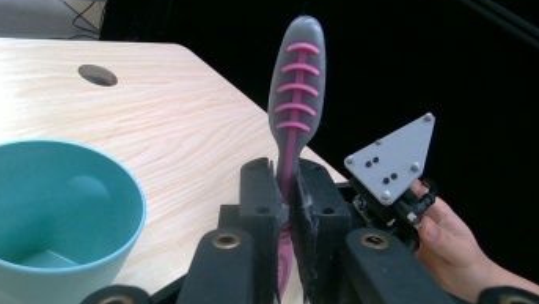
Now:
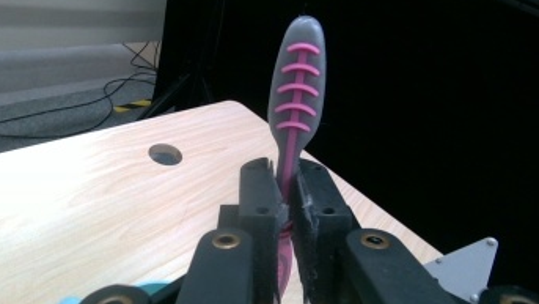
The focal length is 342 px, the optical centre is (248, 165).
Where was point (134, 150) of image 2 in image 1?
[60, 64]
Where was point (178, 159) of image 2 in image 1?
[112, 82]
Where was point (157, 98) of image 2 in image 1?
hidden
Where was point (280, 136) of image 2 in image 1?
on the gripper
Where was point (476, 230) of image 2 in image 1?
hidden
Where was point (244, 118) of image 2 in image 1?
[190, 62]
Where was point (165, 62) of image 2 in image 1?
[111, 20]
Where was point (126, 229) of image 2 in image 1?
[41, 133]
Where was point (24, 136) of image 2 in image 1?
out of view
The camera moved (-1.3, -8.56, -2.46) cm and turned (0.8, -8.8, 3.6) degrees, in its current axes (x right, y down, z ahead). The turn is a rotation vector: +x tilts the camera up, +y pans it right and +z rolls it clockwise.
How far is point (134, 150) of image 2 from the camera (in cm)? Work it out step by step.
Match in image 1: (60, 64)
Lens distortion: small
Corrected for the turn = (60, 64) rotated by (-0.8, 8.8, -3.6) degrees = (119, 85)
Shift in y = 85 − 150 = -65 px
Pixels from centre = 85 − 165 = -80 px
Depth = (focal length × move down − pixels from centre × move ahead) ÷ shift = (342 × (-8.56) − (-80) × (-2.46)) ÷ (-65) = (-2927.52 − 196.8) ÷ (-65) = -3124.32 ÷ (-65) = 48.1 cm
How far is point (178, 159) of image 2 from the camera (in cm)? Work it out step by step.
Match in image 1: (112, 82)
Lens distortion: small
Corrected for the turn = (112, 82) rotated by (-0.8, 8.8, -3.6) degrees = (166, 98)
Shift in y = 98 − 159 = -61 px
Pixels from centre = 98 − 165 = -67 px
Depth = (focal length × move down − pixels from centre × move ahead) ÷ shift = (342 × (-8.56) − (-67) × (-2.46)) ÷ (-61) = (-2927.52 − 164.82) ÷ (-61) = -3092.34 ÷ (-61) = 50.7 cm
